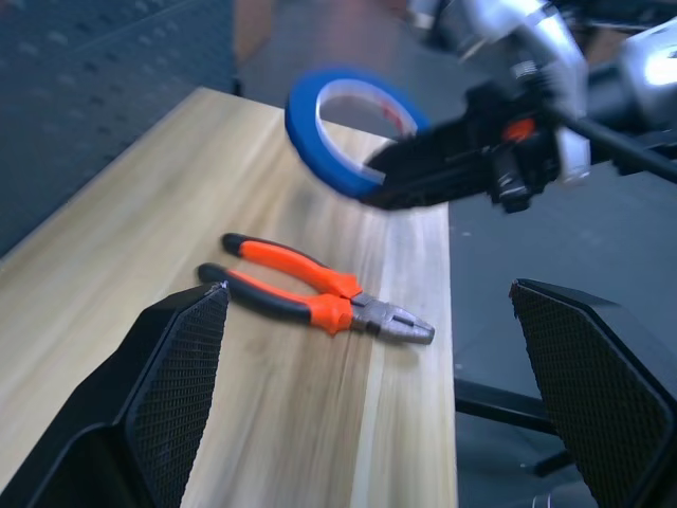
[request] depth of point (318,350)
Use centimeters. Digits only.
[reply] 25.6
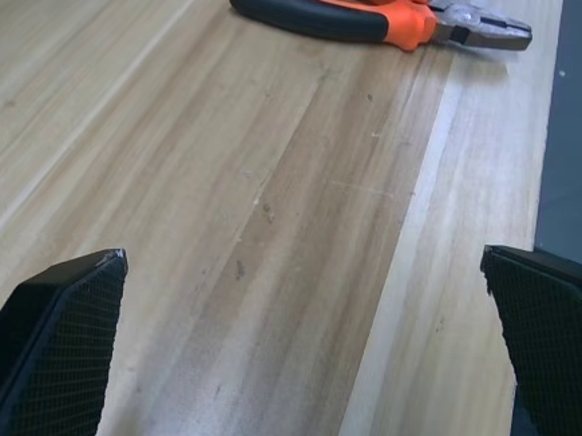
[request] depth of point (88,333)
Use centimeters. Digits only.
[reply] 8.1
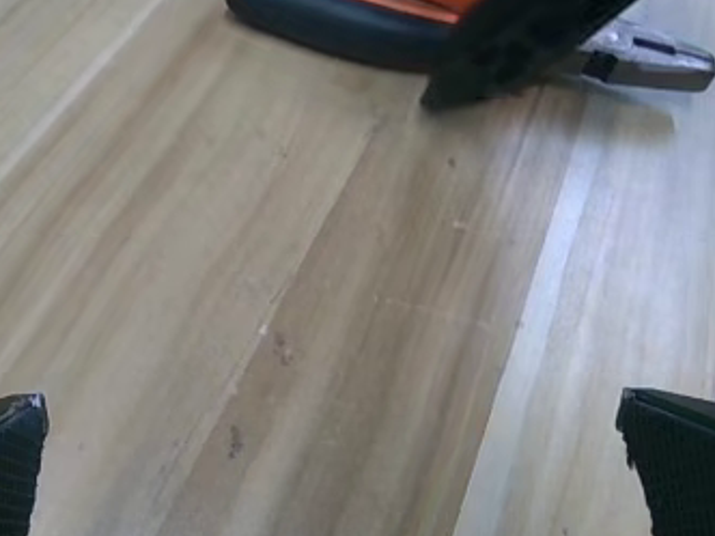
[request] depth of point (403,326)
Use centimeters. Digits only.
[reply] 21.5
